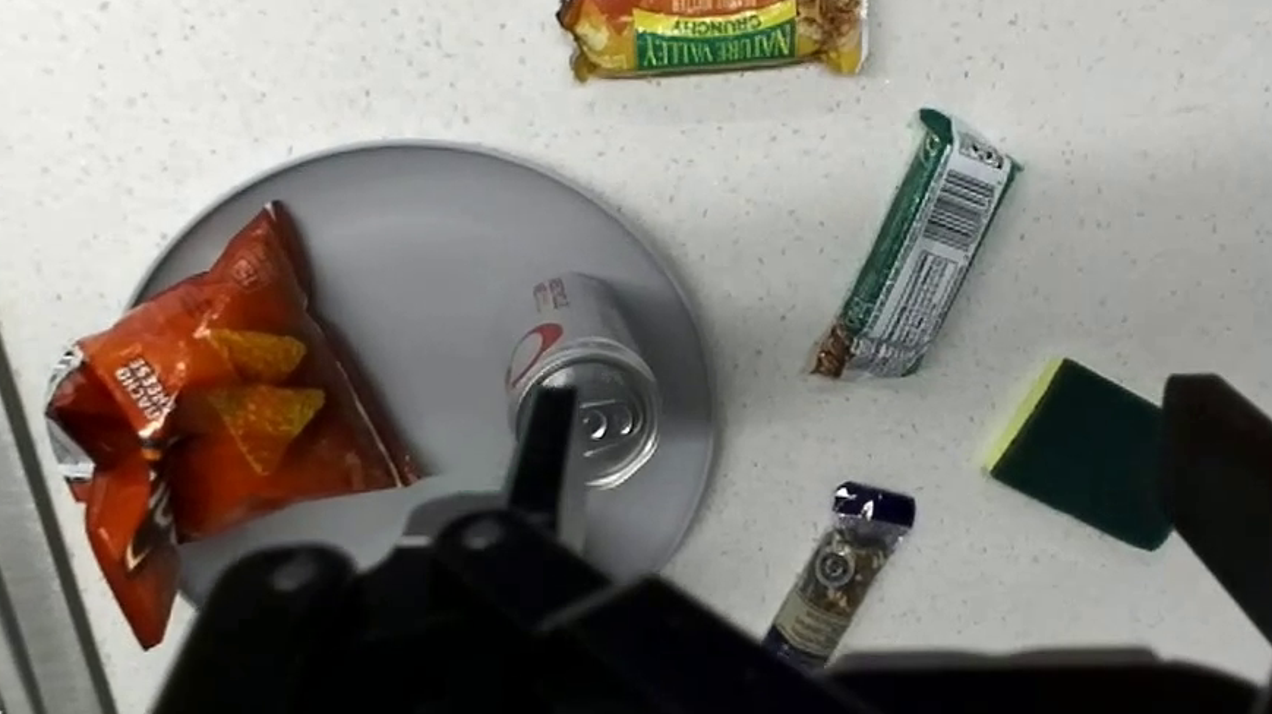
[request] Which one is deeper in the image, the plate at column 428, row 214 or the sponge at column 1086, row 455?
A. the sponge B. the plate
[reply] A. the sponge
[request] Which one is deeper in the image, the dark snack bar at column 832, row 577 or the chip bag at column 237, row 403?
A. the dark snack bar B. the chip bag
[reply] A. the dark snack bar
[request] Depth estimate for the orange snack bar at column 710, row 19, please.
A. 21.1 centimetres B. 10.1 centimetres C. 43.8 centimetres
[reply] C. 43.8 centimetres
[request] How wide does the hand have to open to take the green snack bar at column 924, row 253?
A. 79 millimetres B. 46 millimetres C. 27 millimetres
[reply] B. 46 millimetres
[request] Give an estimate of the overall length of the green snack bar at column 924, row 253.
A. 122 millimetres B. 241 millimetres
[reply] A. 122 millimetres
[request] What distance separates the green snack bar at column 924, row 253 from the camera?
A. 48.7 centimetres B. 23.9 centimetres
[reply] A. 48.7 centimetres
